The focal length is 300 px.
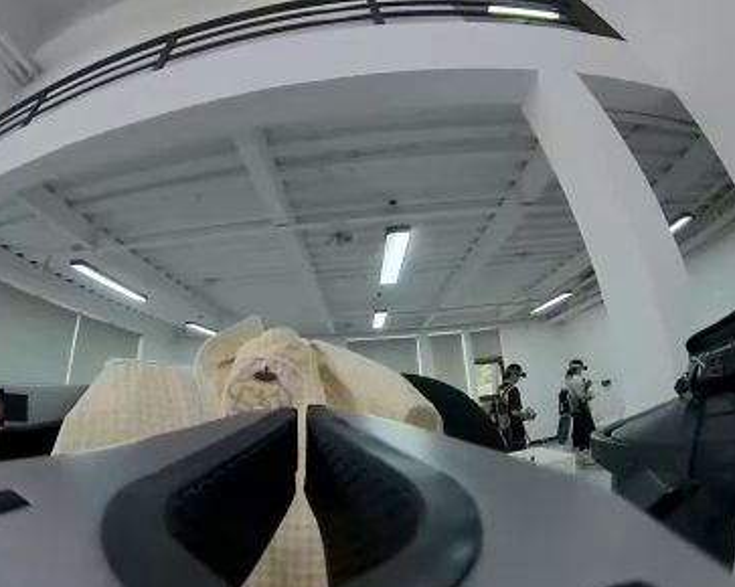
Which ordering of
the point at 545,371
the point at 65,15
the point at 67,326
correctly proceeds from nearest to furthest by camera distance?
the point at 65,15 → the point at 67,326 → the point at 545,371

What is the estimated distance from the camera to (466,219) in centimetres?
283.0

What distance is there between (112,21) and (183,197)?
102.21 inches

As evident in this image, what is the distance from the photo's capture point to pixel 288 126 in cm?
157.6

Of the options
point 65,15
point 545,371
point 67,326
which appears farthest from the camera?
point 545,371

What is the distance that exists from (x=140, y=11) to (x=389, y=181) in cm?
331.6

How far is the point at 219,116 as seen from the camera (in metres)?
1.140

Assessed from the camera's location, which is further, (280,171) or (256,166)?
(280,171)

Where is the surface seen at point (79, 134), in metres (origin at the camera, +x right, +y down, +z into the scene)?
(-1.493, -0.828, 1.039)

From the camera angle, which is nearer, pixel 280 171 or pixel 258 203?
pixel 280 171

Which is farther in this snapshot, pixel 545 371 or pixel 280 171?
pixel 545 371

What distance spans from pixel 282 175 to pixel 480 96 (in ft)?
4.396

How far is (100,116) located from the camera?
1.071 metres

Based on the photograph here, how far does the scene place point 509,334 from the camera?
6.312m

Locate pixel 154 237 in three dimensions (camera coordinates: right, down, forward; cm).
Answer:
(-205.6, -51.6, 248.9)

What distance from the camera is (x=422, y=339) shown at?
6348mm

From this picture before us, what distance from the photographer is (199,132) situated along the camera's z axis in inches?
47.19

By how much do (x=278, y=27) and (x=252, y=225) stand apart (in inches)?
63.03

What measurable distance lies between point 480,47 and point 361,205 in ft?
4.813

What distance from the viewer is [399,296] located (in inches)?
188.85

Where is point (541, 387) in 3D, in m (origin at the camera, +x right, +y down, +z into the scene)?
(3.542, 1.918, 5.965)

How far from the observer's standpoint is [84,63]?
1.967m

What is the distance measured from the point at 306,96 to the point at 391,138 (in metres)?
0.763
